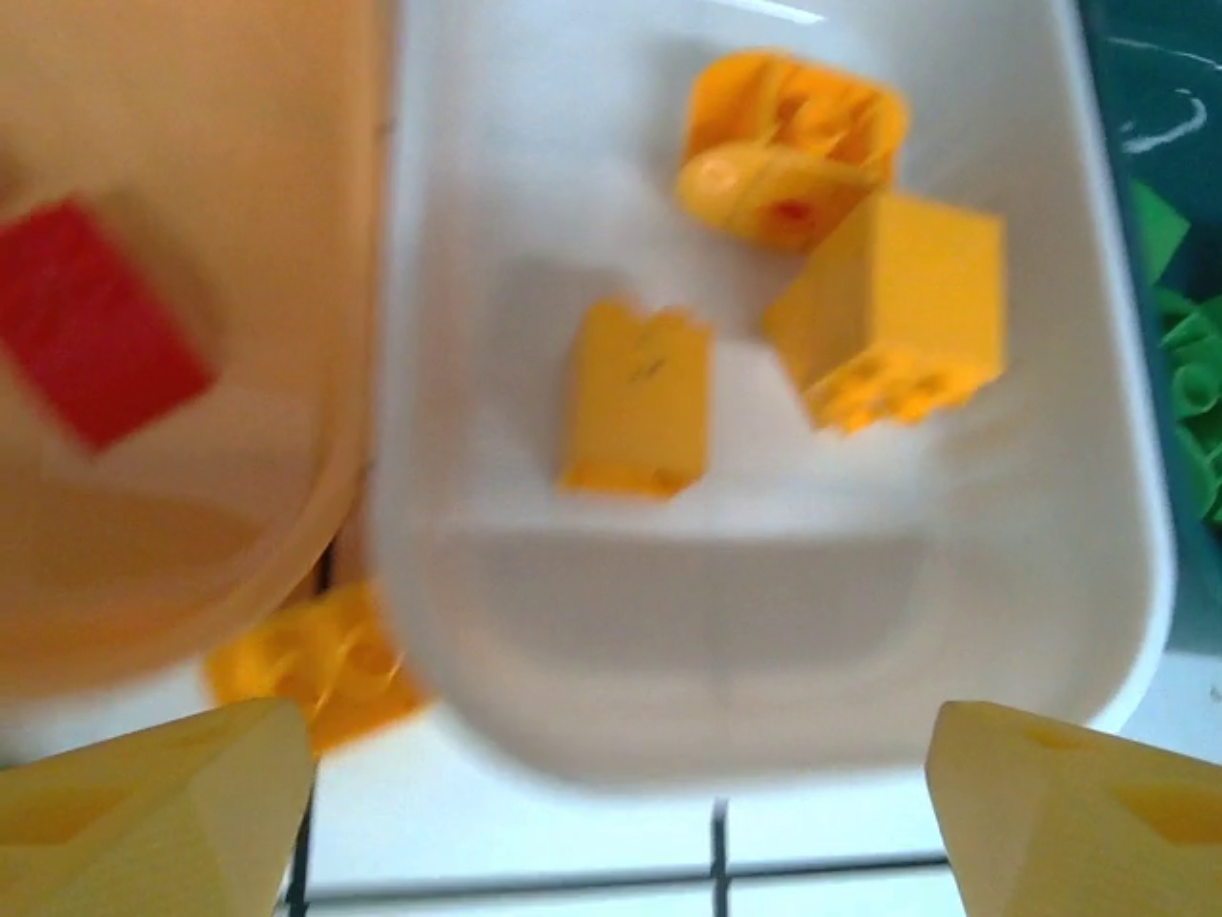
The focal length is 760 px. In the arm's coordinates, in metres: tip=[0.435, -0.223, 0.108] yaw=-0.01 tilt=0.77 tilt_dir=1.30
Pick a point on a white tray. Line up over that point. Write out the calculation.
White tray: at (478, 631)
Where the gripper would land: (517, 705)
Error right in the picture ≈ -0.010 m
Error up in the picture ≈ 0.018 m
Picture right, in the arm's axes = (cos(yaw), sin(yaw)) = (cos(-0.01), sin(-0.01)) = (1.000, -0.010)
Picture up, in the arm's axes = (-sin(yaw), cos(yaw)) = (0.010, 1.000)
Move = error right × picture right + error up × picture up = -0.010 × (1.000, -0.010) + 0.018 × (0.010, 1.000) = (-0.010, 0.018) m
Target = tip + move = (0.435, -0.223) + (-0.010, 0.018) = (0.425, -0.205) m
Distance to move = √((-0.010)² + 0.018²) = 0.021 m
Lined up before moving (within 0.02 m)? 0.021 ≥ 0.02, so no
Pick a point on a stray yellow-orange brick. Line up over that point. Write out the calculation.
Stray yellow-orange brick: at (316, 665)
Where the gripper would land: (517, 705)
Error right in the picture ≈ -0.046 m
Error up in the picture ≈ 0.009 m
Picture right, in the arm's axes = (cos(yaw), sin(yaw)) = (cos(-0.01), sin(-0.01)) = (1.000, -0.010)
Picture up, in the arm's axes = (-sin(yaw), cos(yaw)) = (0.010, 1.000)
Move = error right × picture right + error up × picture up = -0.046 × (1.000, -0.010) + 0.009 × (0.010, 1.000) = (-0.046, 0.009) m
Target = tip + move = (0.435, -0.223) + (-0.046, 0.009) = (0.389, -0.214) m
Distance to move = √((-0.046)² + 0.009²) = 0.047 m
Lined up before moving (within 0.02 m)? 0.047 ≥ 0.02, so no
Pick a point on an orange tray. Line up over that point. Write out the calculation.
Orange tray: at (230, 191)
Where the gripper would land: (517, 705)
Error right in the picture ≈ -0.081 m
Error up in the picture ≈ 0.129 m
Picture right, in the arm's axes = (cos(yaw), sin(yaw)) = (cos(-0.01), sin(-0.01)) = (1.000, -0.010)
Picture up, in the arm's axes = (-sin(yaw), cos(yaw)) = (0.010, 1.000)
Move = error right × picture right + error up × picture up = -0.081 × (1.000, -0.010) + 0.129 × (0.010, 1.000) = (-0.080, 0.130) m
Target = tip + move = (0.435, -0.223) + (-0.080, 0.130) = (0.355, -0.093) m
Distance to move = √((-0.080)² + 0.130²) = 0.153 m
Lined up before moving (within 0.02 m)? 0.153 ≥ 0.02, so no
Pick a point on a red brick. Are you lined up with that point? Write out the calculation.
Red brick: at (96, 325)
Where the gripper would land: (517, 705)
Error right in the picture ≈ -0.098 m
Error up in the picture ≈ 0.080 m
Picture right, in the arm's axes = (cos(yaw), sin(yaw)) = (cos(-0.01), sin(-0.01)) = (1.000, -0.010)
Picture up, in the arm's axes = (-sin(yaw), cos(yaw)) = (0.010, 1.000)
Move = error right × picture right + error up × picture up = -0.098 × (1.000, -0.010) + 0.080 × (0.010, 1.000) = (-0.097, 0.081) m
Target = tip + move = (0.435, -0.223) + (-0.097, 0.081) = (0.338, -0.142) m
Distance to move = √((-0.097)² + 0.081²) = 0.126 m
Lined up (within 0.02 m)? 0.126 ≥ 0.02, so no
